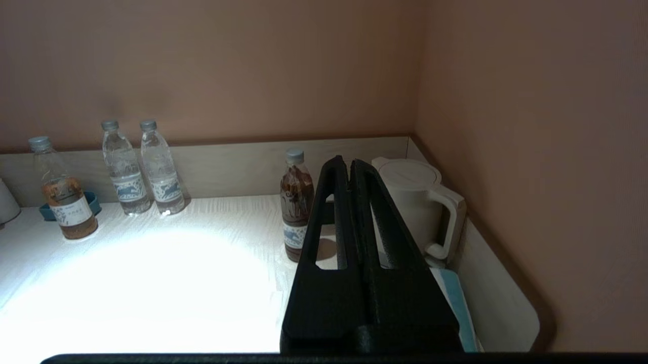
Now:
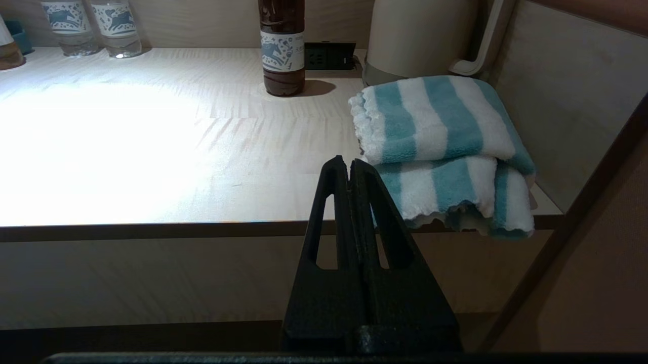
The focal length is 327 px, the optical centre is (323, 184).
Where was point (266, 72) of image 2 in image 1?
[287, 246]
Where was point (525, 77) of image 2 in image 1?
[475, 275]
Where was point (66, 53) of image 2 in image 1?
[125, 211]
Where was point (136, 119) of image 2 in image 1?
[193, 296]
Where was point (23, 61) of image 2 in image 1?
[97, 225]
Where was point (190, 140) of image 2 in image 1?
[236, 320]
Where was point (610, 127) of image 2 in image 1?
[522, 347]
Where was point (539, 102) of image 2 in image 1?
[485, 299]
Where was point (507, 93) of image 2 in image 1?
[466, 277]
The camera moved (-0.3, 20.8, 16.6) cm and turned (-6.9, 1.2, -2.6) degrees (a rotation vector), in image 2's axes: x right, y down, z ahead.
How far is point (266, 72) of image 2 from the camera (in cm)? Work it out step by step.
Match in image 1: (287, 246)
Lens distortion: small
With the camera's turn undone = (287, 246) rotated by (6.9, -1.2, 2.6) degrees = (279, 204)
Shift in y = 204 − 72 = 132 px
Pixels from centre = 204 − 184 = 20 px
Depth = (focal length × move down − pixels from centre × move ahead) / shift = (327 × 20.8 − 20 × 16.6) / 132 = (6801.6 − 332) / 132 = 6469.6 / 132 = 49.0 cm
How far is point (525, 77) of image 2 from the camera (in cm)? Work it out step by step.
Match in image 1: (475, 275)
Lens distortion: small
With the camera's turn undone = (475, 275) rotated by (6.9, -1.2, 2.6) degrees = (460, 239)
Shift in y = 239 − 77 = 162 px
Pixels from centre = 239 − 184 = 55 px
Depth = (focal length × move down − pixels from centre × move ahead) / shift = (327 × 20.8 − 55 × 16.6) / 162 = (6801.6 − 913) / 162 = 5888.6 / 162 = 36.3 cm
